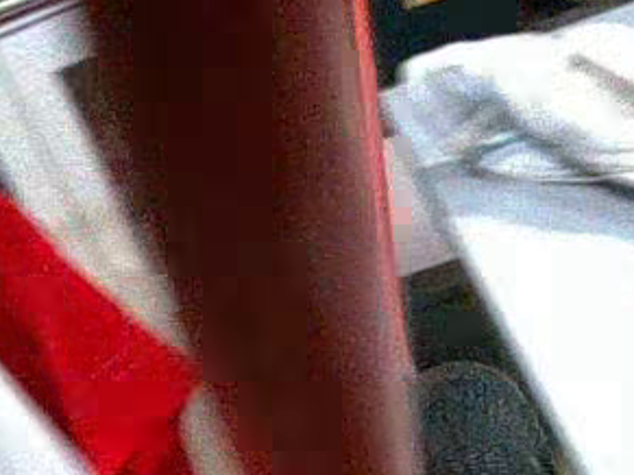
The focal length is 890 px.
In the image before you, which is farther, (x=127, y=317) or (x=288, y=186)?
(x=127, y=317)

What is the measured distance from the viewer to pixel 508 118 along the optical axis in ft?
1.575

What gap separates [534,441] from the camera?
77 millimetres

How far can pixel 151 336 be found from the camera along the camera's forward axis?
0.769 m

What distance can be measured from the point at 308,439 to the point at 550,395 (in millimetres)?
247

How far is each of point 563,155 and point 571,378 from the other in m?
0.185

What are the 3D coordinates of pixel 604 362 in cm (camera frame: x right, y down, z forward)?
(10.1, 4.4, 30.3)

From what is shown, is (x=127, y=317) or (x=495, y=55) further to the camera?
(x=127, y=317)

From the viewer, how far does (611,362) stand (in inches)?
11.89

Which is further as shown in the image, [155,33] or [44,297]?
[44,297]

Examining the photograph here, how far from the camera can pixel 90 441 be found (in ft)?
2.468

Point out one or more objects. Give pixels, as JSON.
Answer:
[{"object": "hanger", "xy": [245, 195]}]

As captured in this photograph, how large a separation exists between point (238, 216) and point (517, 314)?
0.302 meters

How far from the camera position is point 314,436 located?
0.209 ft

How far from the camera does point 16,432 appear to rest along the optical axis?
742 millimetres

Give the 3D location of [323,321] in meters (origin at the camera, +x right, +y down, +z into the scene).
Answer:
(0.000, 0.006, 0.063)

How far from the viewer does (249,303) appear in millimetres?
62
